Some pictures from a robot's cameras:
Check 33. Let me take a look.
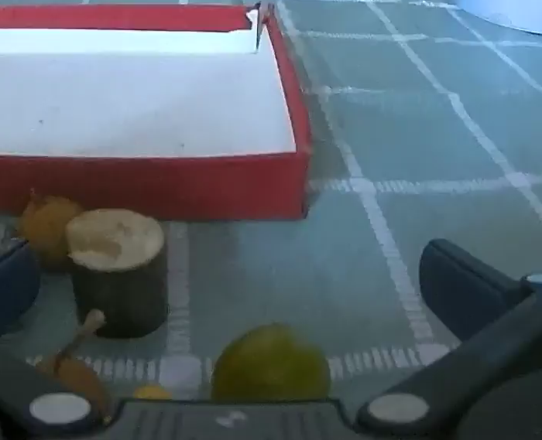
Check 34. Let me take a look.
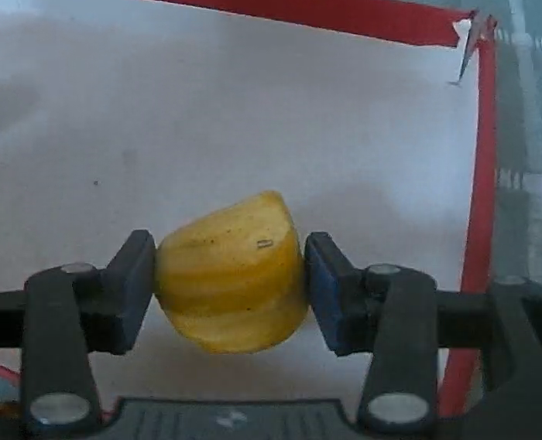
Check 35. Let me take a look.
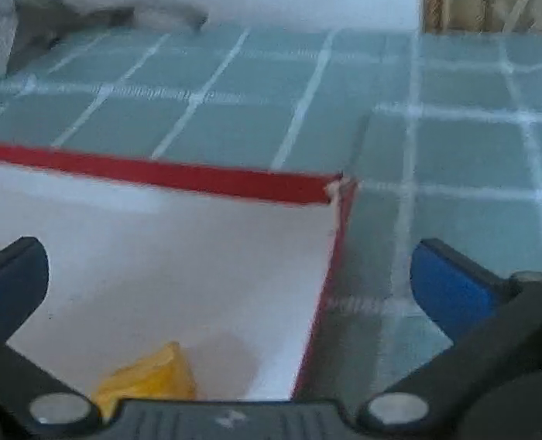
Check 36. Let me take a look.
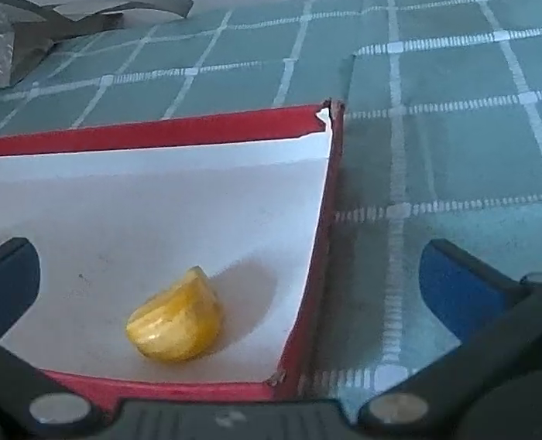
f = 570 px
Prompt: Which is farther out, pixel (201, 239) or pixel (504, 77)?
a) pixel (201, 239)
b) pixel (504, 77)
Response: b) pixel (504, 77)

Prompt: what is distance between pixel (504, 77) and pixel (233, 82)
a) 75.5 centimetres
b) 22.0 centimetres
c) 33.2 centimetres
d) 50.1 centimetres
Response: b) 22.0 centimetres

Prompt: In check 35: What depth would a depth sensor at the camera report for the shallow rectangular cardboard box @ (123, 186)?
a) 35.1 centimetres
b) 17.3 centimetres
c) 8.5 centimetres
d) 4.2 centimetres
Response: a) 35.1 centimetres

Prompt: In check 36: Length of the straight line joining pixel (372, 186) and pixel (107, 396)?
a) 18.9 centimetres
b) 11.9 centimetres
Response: a) 18.9 centimetres

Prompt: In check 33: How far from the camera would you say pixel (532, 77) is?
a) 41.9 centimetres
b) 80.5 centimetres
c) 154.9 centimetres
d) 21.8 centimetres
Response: a) 41.9 centimetres

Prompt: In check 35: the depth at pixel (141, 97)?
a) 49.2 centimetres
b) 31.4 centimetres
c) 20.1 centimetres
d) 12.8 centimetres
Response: a) 49.2 centimetres

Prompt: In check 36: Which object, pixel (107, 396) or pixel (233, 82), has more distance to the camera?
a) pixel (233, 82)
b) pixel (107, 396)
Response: a) pixel (233, 82)

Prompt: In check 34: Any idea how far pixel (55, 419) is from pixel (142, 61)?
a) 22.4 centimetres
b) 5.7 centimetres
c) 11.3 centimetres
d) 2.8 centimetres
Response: a) 22.4 centimetres

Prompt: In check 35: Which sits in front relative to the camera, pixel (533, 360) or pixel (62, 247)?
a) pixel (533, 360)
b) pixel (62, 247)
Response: a) pixel (533, 360)

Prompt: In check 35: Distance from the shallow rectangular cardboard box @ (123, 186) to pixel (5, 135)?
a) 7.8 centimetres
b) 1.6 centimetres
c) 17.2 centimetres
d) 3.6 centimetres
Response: c) 17.2 centimetres

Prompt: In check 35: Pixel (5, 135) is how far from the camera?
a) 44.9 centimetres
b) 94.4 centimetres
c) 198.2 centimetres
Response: a) 44.9 centimetres

